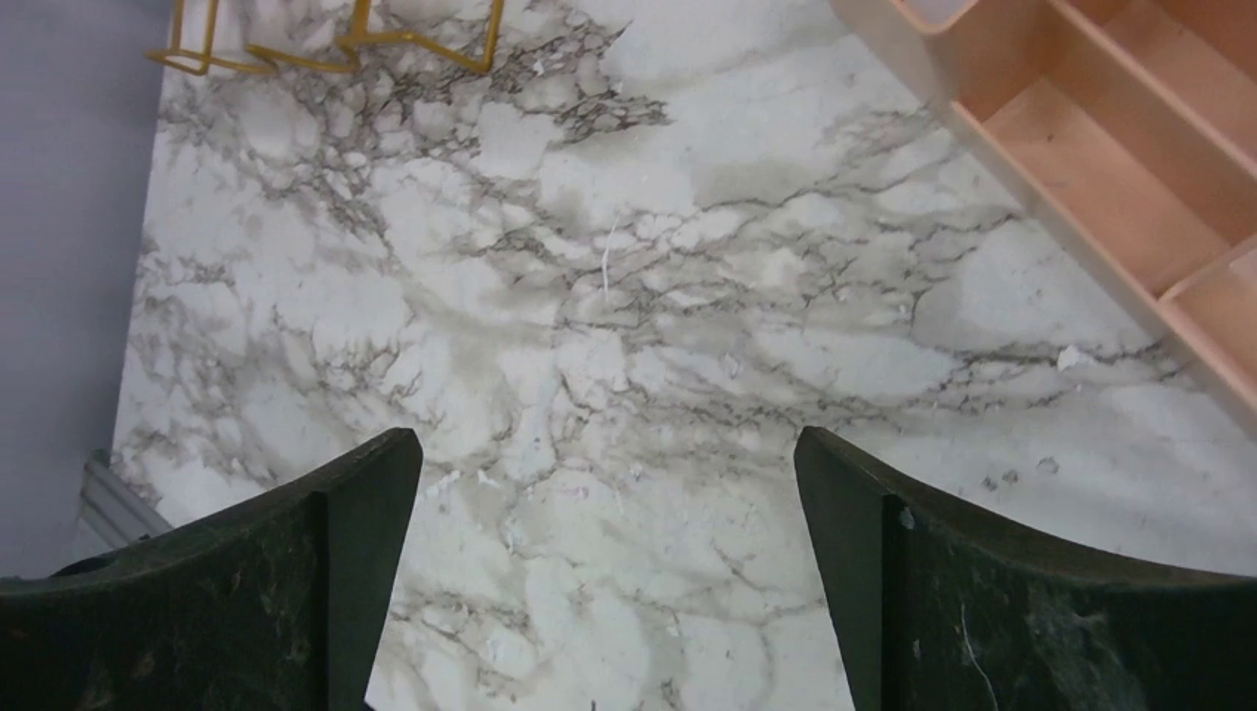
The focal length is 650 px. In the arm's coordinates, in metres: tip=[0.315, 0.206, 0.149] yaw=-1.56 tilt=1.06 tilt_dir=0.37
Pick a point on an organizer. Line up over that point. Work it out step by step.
Organizer: pixel (1093, 92)
Where the gripper would land: (798, 427)
Gap right in the picture ≈ 0.103 m
Gap up in the picture ≈ 0.099 m
Picture right, in the arm's axes = (cos(yaw), sin(yaw)) = (cos(-1.56), sin(-1.56)) = (0.011, -1.000)
Picture up, in the arm's axes = (-sin(yaw), cos(yaw)) = (1.000, 0.011)
Move = gap right * picture right + gap up * picture up = 0.103 * (0.011, -1.000) + 0.099 * (1.000, 0.011) = (0.100, -0.102) m
Target = tip + move = (0.315, 0.206) + (0.100, -0.102) = (0.415, 0.104) m
Length of the move = sqrt(0.100^2 + (-0.102)^2) = 0.143 m
Lined up before moving (within 0.02 m)? 0.143 >= 0.02, so no
